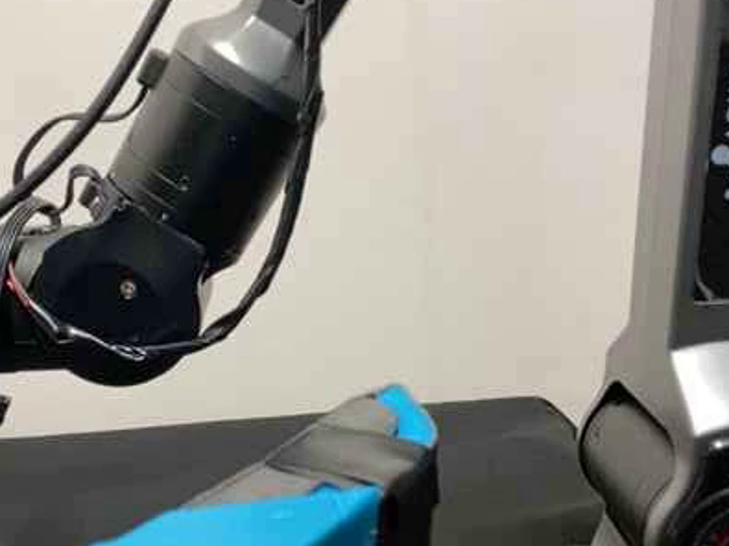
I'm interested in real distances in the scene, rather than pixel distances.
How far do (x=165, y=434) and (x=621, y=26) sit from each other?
0.511 metres

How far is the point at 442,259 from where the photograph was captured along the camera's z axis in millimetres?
727

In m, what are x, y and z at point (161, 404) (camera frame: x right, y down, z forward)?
(-0.184, 0.119, 0.726)

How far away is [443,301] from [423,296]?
19mm

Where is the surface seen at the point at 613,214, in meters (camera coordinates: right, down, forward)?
(0.210, -0.048, 0.741)

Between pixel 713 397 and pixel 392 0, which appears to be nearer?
pixel 713 397

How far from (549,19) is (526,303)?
23.3cm

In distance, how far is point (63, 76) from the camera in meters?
0.654

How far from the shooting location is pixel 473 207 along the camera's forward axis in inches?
28.41

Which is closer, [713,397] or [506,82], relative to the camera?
[713,397]

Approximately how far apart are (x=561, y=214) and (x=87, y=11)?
16.66 inches

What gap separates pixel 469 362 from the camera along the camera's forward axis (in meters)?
0.750

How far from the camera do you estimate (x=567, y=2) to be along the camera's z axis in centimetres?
69.9

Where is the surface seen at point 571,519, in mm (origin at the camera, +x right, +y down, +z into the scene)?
(135, 162, 552)

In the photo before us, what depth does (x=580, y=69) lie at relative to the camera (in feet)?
2.334

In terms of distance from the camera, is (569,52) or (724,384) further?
(569,52)

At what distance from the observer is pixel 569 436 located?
2.243 feet

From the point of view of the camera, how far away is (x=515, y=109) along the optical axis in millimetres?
710

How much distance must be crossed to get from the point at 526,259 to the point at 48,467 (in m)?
0.447

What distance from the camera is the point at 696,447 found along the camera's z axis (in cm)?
27.3

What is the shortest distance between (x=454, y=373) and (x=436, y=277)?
0.299ft
